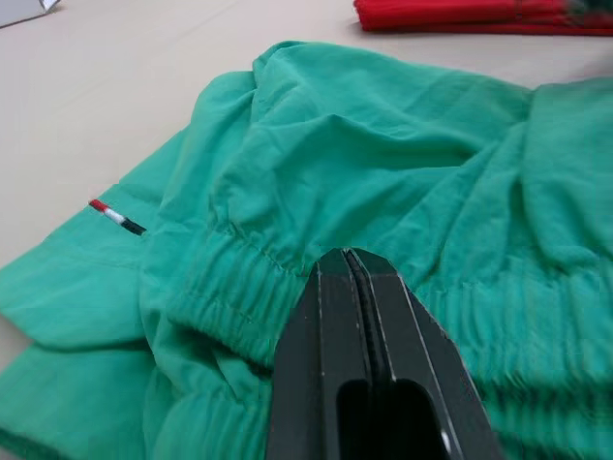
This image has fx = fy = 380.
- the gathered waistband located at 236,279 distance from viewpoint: 8.8 centimetres.
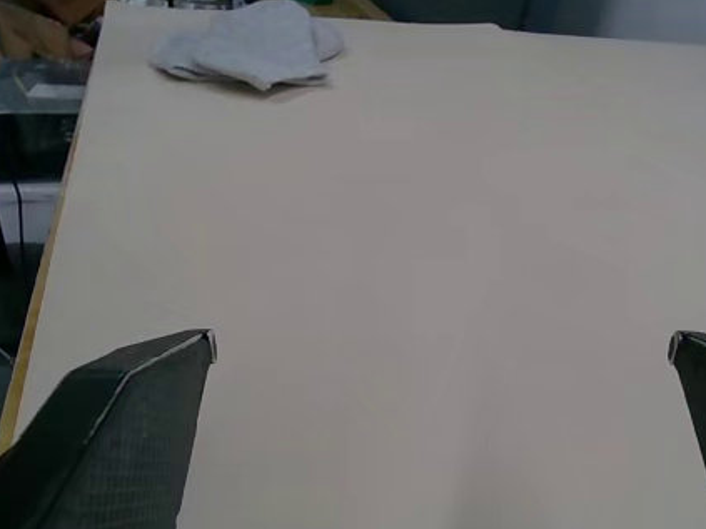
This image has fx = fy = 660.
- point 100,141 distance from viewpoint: 35.8 centimetres.
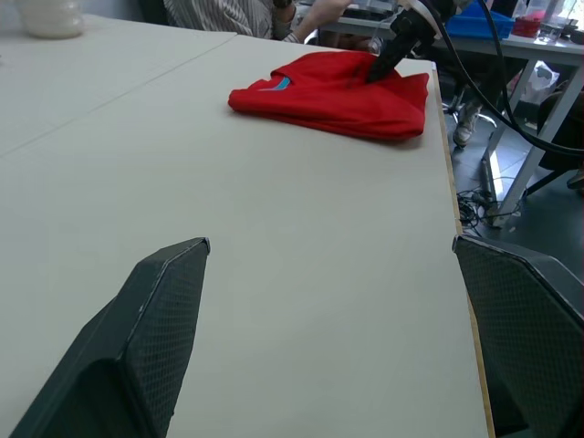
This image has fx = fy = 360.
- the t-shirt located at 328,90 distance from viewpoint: 48.4 centimetres.
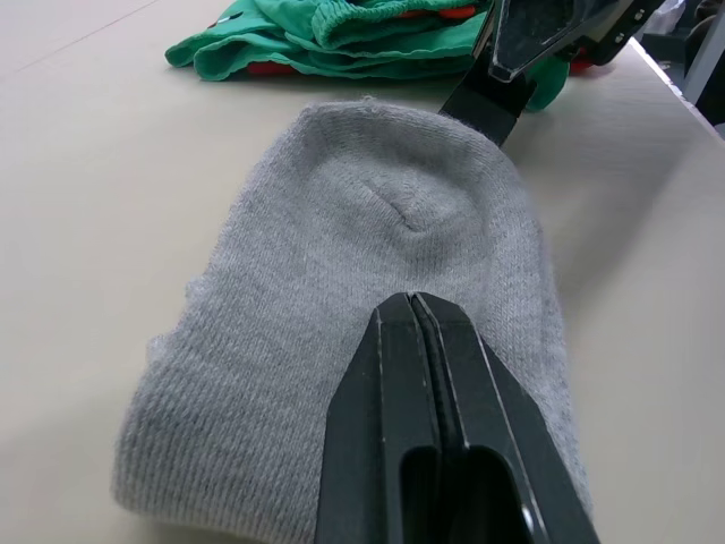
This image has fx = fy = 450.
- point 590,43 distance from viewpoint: 15.1 centimetres.
